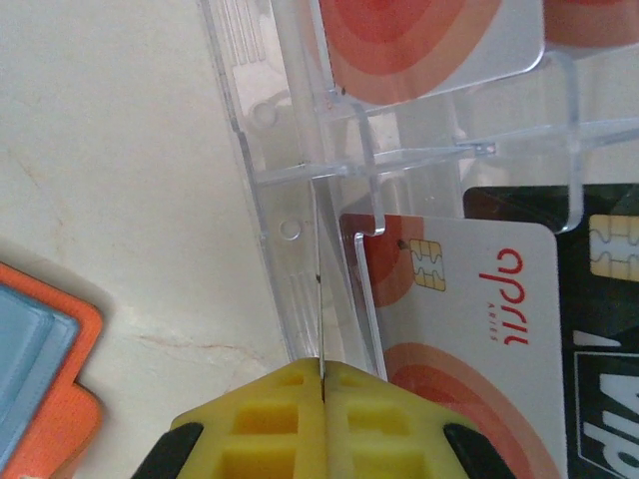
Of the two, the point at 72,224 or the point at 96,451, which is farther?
the point at 96,451

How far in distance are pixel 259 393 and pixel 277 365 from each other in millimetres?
69

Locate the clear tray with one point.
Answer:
(255, 150)

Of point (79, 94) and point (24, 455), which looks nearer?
point (79, 94)

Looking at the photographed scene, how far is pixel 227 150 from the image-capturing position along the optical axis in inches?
4.80

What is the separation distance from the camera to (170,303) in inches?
5.20

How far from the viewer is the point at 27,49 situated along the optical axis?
0.111 meters

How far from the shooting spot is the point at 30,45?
0.110m

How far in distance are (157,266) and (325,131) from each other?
7.0cm

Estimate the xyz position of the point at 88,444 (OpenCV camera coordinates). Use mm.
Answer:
(-84, 75, 142)

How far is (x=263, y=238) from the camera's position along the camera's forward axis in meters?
0.129

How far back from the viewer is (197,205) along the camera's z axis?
0.125 metres

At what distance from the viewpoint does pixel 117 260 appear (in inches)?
5.01

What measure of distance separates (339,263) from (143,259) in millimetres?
64

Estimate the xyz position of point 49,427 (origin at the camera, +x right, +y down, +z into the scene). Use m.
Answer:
(-0.094, 0.066, 0.137)

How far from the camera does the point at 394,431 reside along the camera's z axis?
7.2 cm

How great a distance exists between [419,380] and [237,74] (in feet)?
0.329

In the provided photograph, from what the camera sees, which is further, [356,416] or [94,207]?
[94,207]
